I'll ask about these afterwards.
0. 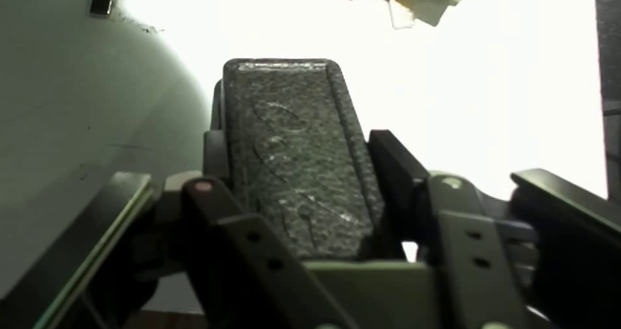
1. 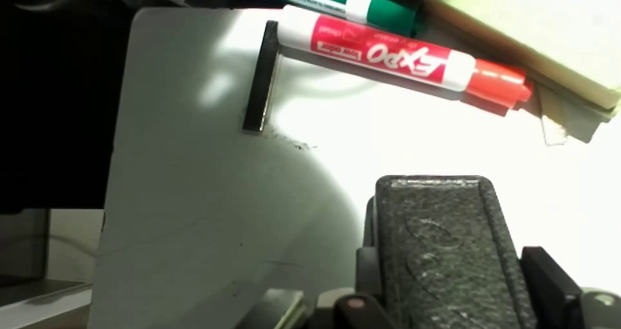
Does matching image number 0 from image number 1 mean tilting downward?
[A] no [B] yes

B

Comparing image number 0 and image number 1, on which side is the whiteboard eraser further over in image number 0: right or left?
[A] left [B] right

A

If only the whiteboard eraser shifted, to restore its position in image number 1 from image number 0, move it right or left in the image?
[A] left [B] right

B

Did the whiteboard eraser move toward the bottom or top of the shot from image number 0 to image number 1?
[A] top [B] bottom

B

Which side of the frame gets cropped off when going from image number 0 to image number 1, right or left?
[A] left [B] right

B

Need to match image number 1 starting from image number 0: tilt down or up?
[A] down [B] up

B

